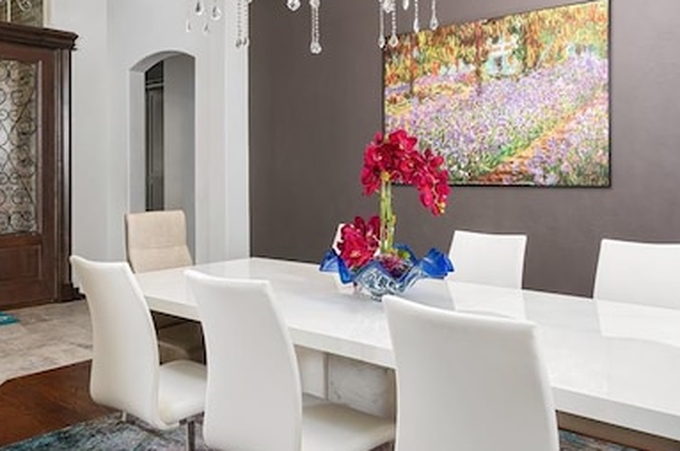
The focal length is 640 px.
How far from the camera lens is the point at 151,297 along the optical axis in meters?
2.37

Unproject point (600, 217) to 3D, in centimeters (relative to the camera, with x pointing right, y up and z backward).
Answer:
(132, 5, -342)

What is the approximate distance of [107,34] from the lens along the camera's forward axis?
6012 millimetres

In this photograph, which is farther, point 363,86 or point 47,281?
point 47,281

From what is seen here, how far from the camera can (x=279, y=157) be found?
4735mm

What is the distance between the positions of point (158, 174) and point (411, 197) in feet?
13.8

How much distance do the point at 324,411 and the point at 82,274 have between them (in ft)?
3.11

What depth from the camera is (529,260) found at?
369 cm

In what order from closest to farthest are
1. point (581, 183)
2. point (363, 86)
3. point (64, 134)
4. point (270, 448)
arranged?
1. point (270, 448)
2. point (581, 183)
3. point (363, 86)
4. point (64, 134)

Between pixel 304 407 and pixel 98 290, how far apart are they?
2.62ft

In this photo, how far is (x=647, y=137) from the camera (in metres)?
3.24

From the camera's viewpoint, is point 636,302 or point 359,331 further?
point 636,302

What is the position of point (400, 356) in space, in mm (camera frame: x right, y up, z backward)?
(127, -284, -1446)

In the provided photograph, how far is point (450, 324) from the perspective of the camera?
1300mm

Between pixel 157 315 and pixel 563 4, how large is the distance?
269 centimetres

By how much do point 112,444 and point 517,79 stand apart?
9.06 ft

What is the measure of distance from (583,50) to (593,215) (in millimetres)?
850

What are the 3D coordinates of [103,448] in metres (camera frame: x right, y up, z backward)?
(-1.04, -0.97, -2.77)

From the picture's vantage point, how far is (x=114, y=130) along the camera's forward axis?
6.09 meters

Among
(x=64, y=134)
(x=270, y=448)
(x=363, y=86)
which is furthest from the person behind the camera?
(x=64, y=134)

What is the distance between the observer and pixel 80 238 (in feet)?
19.6

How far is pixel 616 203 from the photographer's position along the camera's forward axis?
11.0ft

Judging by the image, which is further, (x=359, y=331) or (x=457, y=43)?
(x=457, y=43)
